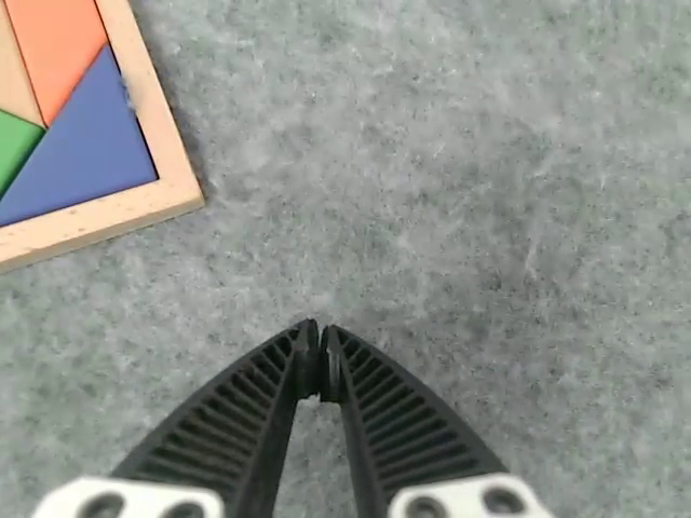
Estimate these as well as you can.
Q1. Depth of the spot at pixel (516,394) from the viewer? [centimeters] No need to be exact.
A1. 16 cm

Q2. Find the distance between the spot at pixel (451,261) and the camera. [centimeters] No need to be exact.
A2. 17 cm

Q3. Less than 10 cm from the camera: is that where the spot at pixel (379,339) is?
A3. Nope

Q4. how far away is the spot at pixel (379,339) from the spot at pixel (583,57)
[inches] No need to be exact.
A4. 6 in

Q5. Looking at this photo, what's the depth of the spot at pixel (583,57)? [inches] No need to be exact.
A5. 8 in

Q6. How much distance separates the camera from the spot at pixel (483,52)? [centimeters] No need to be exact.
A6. 19 cm

